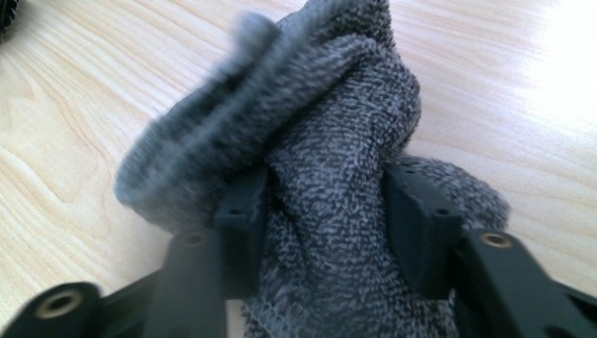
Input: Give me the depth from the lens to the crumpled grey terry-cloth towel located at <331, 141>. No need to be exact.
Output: 9 centimeters.
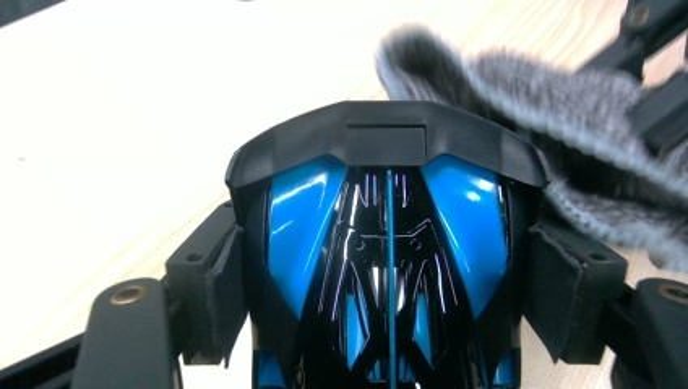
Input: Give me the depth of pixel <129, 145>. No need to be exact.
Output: 22 centimeters.
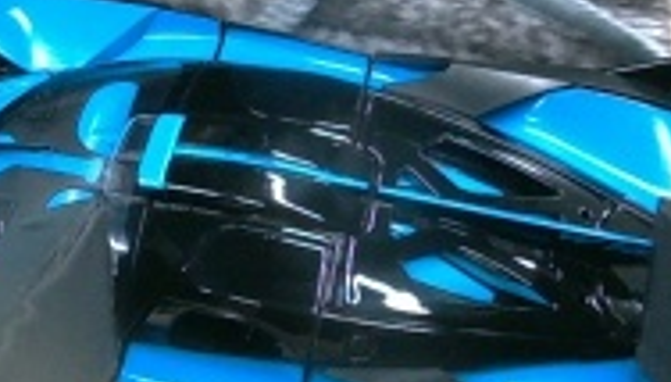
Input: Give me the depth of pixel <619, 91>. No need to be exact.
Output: 12 centimeters.
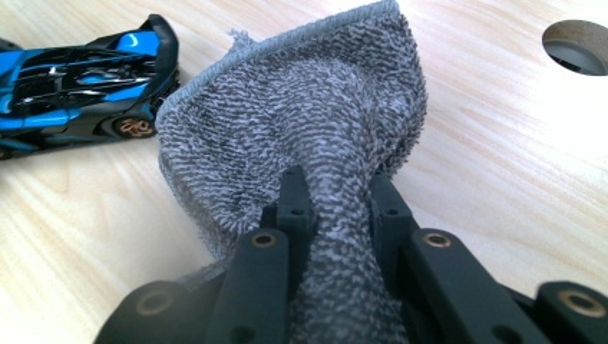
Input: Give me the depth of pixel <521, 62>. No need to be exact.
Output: 20 centimeters.
